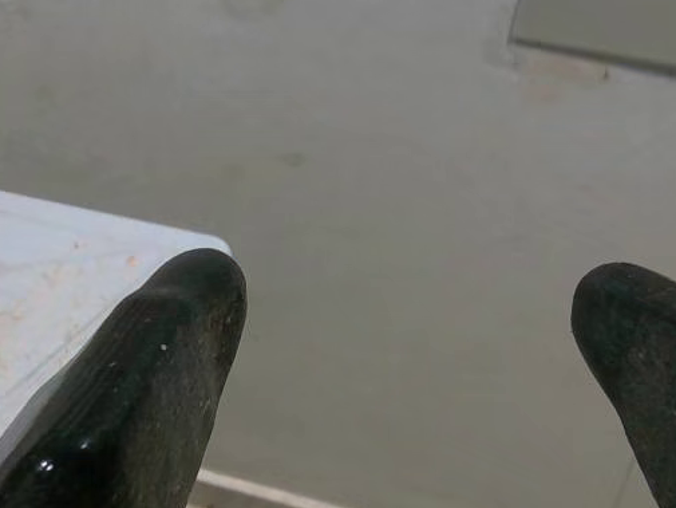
1. What's the distance to the surface at (332, 8) from the camera position? Roughly is fine. Use a full sentence.
The distance from the camera to the surface at (332, 8) is 19 inches.
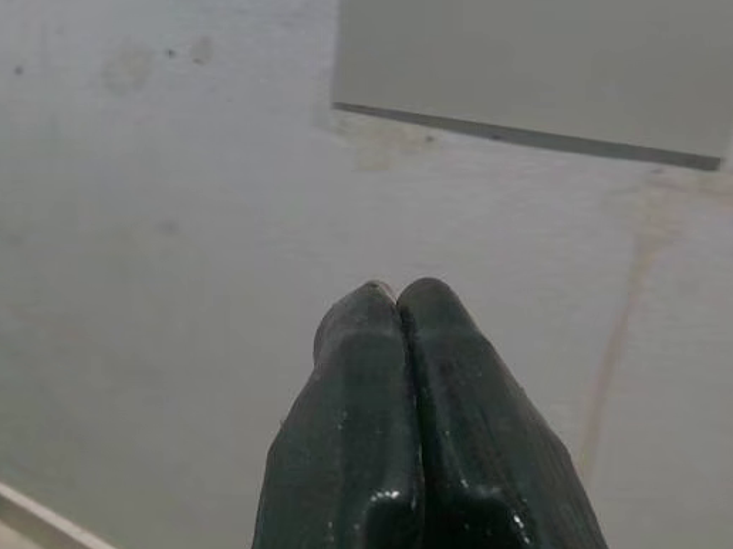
2. What's the distance to the surface at (510, 50) from the camera position? Roughly is fine. Use a full sentence.
The distance from the camera to the surface at (510, 50) is 16 inches.
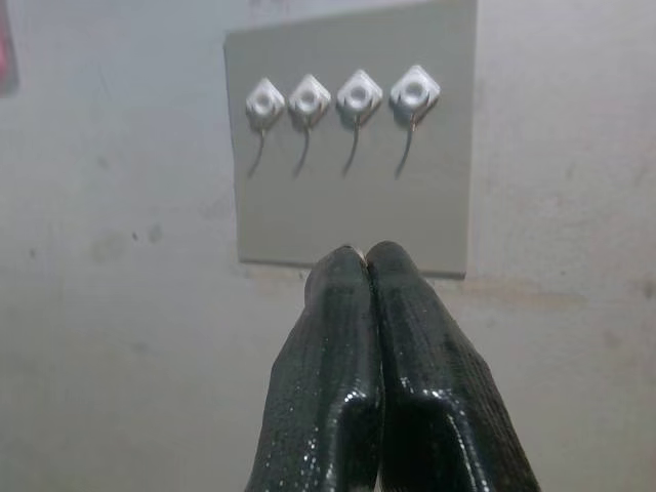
3. What's the distance to the surface at (599, 331) from the camera position? Roughly is fine. Use a full sentence.
The distance from the camera to the surface at (599, 331) is 17 inches.
